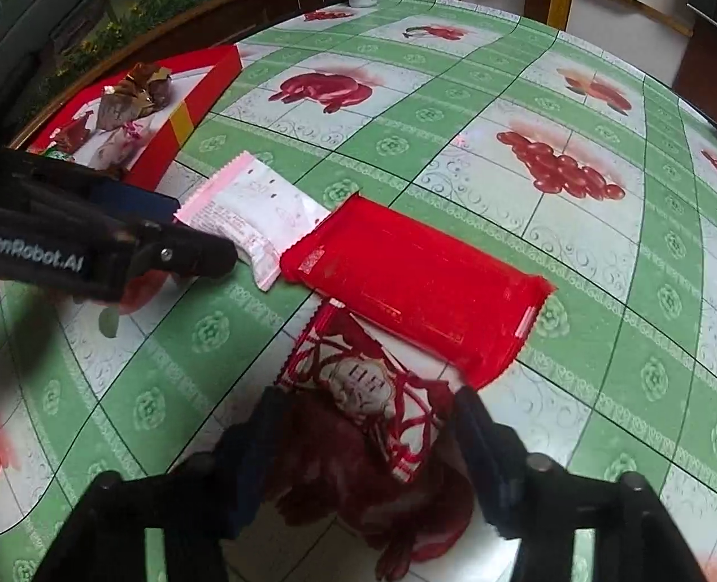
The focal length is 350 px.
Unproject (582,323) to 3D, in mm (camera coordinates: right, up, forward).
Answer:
(104, -14, 138)

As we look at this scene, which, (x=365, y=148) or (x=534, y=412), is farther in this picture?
(x=365, y=148)

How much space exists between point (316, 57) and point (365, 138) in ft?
0.567

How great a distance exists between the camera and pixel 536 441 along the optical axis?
0.116 meters

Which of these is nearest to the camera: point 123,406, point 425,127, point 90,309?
point 123,406

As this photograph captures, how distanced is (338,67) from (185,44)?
0.925 m

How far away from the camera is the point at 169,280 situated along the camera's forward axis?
0.561ft

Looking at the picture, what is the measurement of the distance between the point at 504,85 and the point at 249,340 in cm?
28.8

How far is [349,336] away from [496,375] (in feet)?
0.188

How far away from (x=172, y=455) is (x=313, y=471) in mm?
65

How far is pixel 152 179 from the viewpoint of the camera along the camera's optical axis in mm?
207

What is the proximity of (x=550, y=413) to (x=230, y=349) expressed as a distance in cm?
14.1

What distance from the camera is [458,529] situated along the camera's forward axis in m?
0.103

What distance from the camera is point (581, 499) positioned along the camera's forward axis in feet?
0.196

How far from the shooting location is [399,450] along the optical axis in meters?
0.106

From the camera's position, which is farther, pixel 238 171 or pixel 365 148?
pixel 365 148

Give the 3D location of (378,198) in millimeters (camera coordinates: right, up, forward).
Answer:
(11, 50, 184)

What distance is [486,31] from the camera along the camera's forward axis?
333 mm

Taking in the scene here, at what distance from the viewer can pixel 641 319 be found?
5.28 inches

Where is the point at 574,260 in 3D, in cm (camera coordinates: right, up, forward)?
(11.1, 1.7, 15.4)

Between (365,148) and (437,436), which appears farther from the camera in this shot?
(365,148)

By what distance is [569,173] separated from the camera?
7.32 inches

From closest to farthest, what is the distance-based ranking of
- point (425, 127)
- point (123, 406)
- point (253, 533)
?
point (253, 533) < point (123, 406) < point (425, 127)
